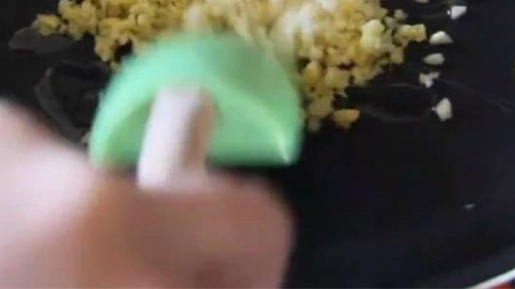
The estimated depth of the green silicone spatula near (197, 109) from the camera is 0.45 metres.
